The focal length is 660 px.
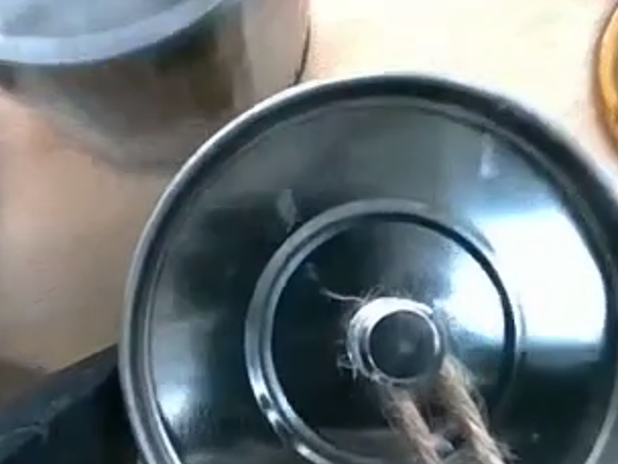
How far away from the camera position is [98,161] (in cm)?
17.8

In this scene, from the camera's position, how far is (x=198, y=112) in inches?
5.16

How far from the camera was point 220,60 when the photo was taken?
112mm

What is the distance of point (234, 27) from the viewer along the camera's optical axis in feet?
0.338

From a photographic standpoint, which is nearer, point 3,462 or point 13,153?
point 3,462

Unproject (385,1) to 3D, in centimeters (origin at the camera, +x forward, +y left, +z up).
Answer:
(18.2, -2.1, 6.2)

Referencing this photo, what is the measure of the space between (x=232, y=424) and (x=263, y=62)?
7.4cm

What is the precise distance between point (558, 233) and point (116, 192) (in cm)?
12.3

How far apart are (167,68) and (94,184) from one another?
0.084 m

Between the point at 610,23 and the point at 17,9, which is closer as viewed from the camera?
the point at 17,9

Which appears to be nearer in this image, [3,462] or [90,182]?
[3,462]

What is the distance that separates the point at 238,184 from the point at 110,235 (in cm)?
9.6

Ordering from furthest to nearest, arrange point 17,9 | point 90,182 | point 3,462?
point 90,182 → point 17,9 → point 3,462

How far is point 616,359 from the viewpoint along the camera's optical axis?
88mm

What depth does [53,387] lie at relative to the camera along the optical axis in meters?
0.086

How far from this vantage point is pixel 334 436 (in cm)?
8.7

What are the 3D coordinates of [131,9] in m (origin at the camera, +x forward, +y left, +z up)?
(0.093, 0.024, 0.031)

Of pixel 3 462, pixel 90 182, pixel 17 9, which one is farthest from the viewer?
pixel 90 182

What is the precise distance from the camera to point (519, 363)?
0.291 ft

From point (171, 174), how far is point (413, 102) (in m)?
0.102

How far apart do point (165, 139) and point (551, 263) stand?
0.289 feet

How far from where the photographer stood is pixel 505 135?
0.090 meters

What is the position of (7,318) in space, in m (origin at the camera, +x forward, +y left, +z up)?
(0.175, 0.080, -0.023)
